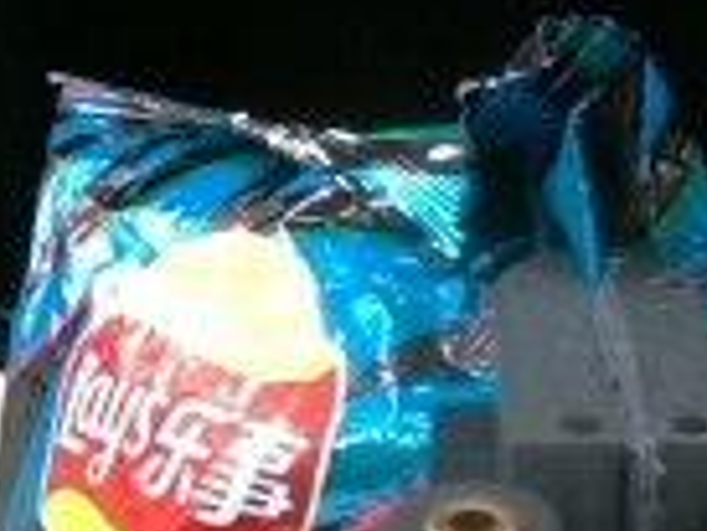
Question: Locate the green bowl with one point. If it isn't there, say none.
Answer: none

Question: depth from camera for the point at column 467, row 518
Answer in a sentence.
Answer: The z-distance from the camera to the point at column 467, row 518 is 3.0 inches.

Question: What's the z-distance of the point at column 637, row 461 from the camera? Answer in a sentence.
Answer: The estimated depth of the point at column 637, row 461 from the camera is 3.3 inches.

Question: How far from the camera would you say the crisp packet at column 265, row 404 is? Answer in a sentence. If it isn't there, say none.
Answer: The scene depth at the crisp packet at column 265, row 404 is 5.3 inches.

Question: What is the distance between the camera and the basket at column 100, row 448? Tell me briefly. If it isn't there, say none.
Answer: none

